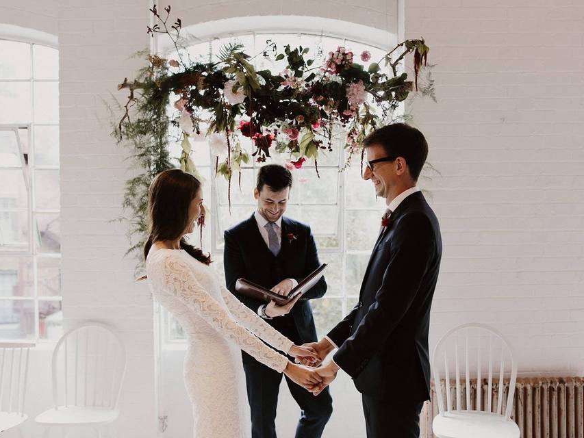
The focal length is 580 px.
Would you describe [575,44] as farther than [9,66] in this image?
No

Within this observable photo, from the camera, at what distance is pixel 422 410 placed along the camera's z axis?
3.57 metres

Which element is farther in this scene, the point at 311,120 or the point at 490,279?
the point at 490,279

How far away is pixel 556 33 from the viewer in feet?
11.8

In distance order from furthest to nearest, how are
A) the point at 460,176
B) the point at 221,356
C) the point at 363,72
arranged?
1. the point at 460,176
2. the point at 363,72
3. the point at 221,356

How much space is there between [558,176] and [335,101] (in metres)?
1.60

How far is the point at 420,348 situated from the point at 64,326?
2.47m

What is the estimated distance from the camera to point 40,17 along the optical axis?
4067 mm

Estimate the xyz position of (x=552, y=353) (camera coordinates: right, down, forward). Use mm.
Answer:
(1667, 860, 3648)

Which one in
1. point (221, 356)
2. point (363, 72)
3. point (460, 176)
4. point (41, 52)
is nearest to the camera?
point (221, 356)

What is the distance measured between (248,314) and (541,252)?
6.61 ft

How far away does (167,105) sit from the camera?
3.56m

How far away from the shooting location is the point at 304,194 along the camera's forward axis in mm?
4120

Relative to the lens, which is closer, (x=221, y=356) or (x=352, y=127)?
(x=221, y=356)

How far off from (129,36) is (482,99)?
89.5 inches

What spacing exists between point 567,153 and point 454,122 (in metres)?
0.74

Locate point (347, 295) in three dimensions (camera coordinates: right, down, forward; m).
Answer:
(0.41, 0.56, 4.24)

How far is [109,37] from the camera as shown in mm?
3697

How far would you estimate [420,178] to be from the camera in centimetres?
363

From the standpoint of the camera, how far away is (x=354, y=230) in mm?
4229

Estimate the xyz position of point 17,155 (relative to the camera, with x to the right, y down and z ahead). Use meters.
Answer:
(-2.00, -0.47, 4.26)

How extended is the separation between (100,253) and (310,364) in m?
1.71

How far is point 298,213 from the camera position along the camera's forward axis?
4.13 metres
